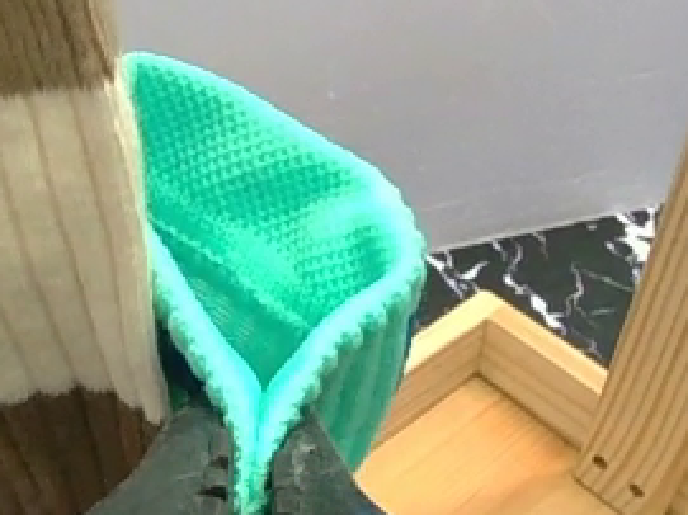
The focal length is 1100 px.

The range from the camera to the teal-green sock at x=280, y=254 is 7in.
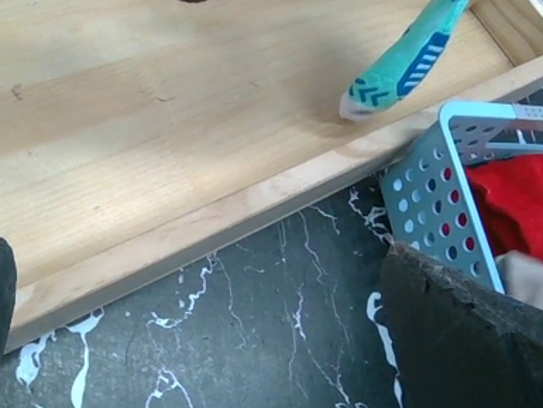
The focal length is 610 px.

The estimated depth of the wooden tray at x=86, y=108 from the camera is 14in.
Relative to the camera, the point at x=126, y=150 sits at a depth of 14in.
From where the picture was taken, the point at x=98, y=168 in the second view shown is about 14in away.
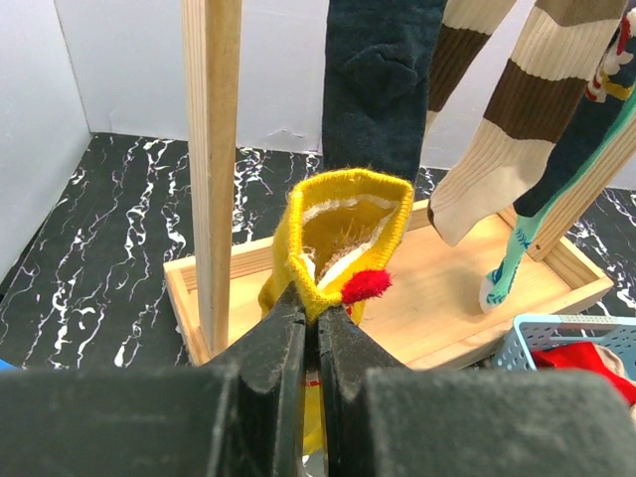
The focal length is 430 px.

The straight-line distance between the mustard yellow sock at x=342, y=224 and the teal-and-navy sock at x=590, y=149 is 13in.
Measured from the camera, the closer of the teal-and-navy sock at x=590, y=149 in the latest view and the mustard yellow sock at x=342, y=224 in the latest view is the mustard yellow sock.
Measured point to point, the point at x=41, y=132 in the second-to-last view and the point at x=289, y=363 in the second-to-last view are 8in apart.
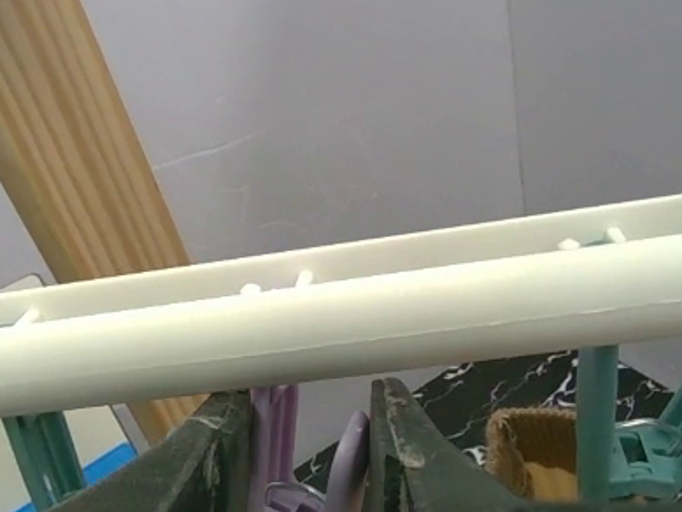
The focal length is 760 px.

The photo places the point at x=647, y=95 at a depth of 24in.
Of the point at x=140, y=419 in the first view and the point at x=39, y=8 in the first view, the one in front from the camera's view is the point at x=39, y=8 in the first view.
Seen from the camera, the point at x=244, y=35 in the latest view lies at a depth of 23in.
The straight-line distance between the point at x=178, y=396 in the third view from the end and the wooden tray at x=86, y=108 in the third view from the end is 7in.
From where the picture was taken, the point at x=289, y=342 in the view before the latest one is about 4in away.
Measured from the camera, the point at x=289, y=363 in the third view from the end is 14in away.
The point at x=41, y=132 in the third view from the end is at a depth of 14in.
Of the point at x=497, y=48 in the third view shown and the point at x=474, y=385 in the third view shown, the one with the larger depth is the point at x=497, y=48 in the third view shown.
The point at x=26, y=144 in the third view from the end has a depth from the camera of 13in.
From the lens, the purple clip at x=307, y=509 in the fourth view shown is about 6in away.
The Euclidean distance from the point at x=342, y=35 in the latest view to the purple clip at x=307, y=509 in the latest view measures 21in.
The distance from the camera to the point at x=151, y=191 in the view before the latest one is 26in.
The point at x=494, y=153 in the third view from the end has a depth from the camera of 18in.
